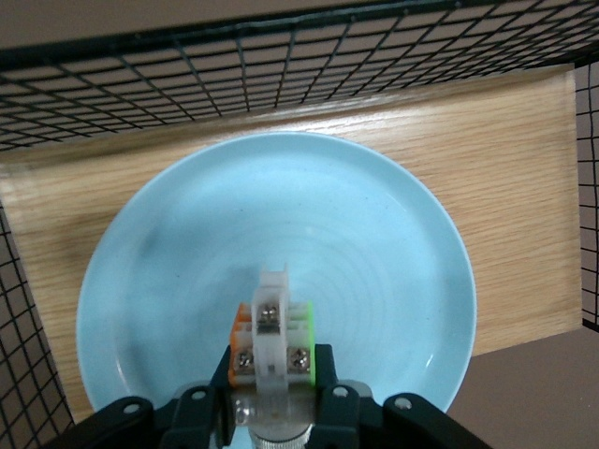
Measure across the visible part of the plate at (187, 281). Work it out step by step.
Real size ≈ 17.7 cm
Edge pixels: (87, 270), (472, 271)
Size in pixels = √((472 - 87)² + (271 - 270)²) = 385 px
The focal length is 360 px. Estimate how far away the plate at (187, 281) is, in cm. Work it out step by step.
Distance = focal length × real size / size in pixels = 360 × 17.7 / 385 = 16.6 cm
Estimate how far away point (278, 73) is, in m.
0.11
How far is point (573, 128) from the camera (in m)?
0.19
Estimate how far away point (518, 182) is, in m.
0.19
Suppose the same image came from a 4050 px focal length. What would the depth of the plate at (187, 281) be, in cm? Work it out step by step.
Distance = focal length × real size / size in pixels = 4050 × 17.7 / 385 = 186.2 cm
